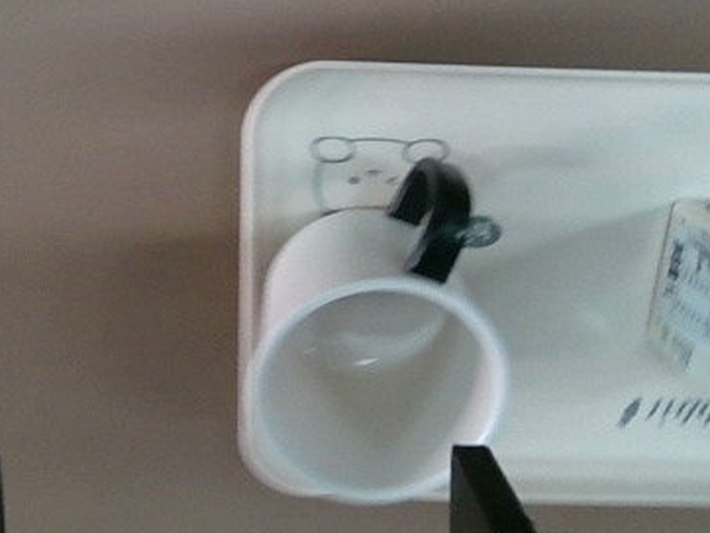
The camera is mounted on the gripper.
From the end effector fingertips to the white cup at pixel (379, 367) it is 215 millimeters.
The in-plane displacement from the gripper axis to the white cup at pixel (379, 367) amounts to 59 millimeters right and 47 millimeters down.
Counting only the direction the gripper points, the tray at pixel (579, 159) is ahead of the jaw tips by 179 millimeters.
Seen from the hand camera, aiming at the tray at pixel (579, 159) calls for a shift up.
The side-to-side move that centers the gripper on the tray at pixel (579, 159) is 144 millimeters right.
